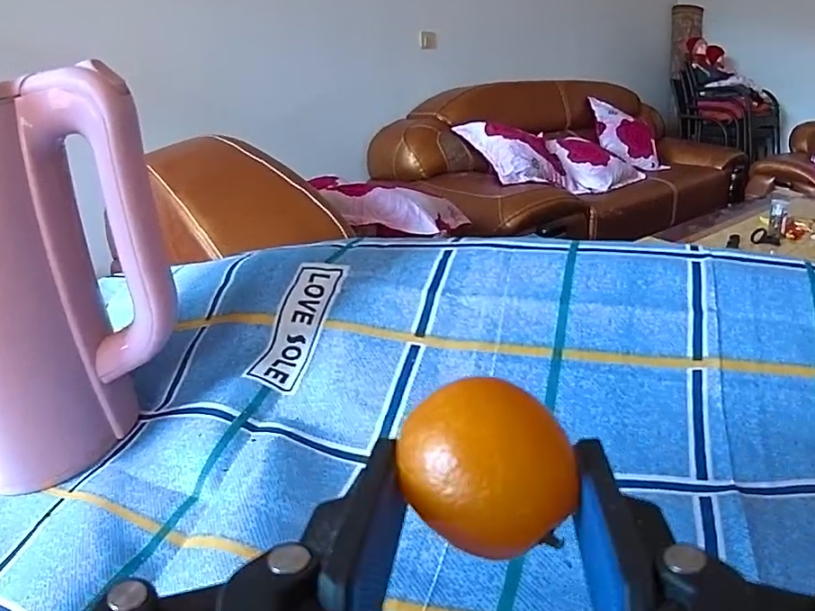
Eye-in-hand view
Which side of the orange at 485,457, right or left from the camera's view, is farther from the tall pink kettle for a hand to reach in?
A: right B: left
A
Suppose the robot spins its wrist half a turn around the camera's viewing axis. Would the tall pink kettle then appear left or right of the orange at 485,457?
A: right B: left
A
